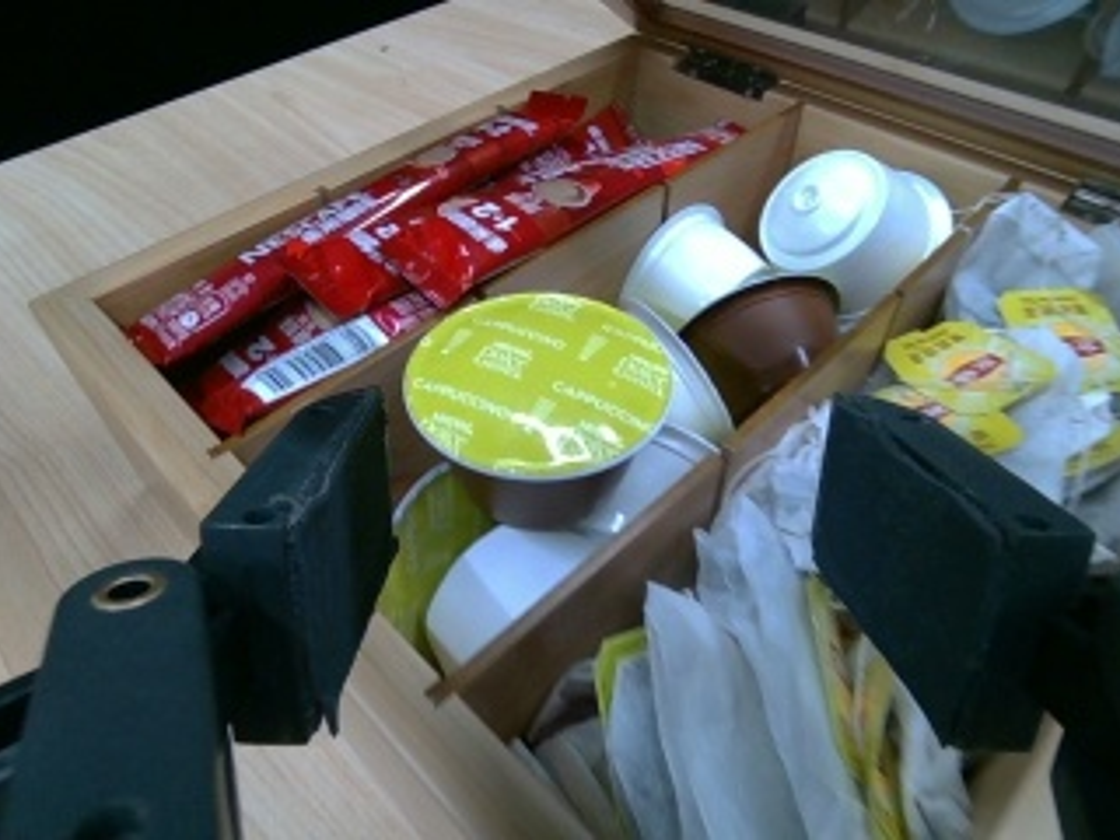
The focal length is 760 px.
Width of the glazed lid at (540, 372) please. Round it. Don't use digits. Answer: five centimetres
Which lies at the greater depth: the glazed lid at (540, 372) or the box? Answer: the box
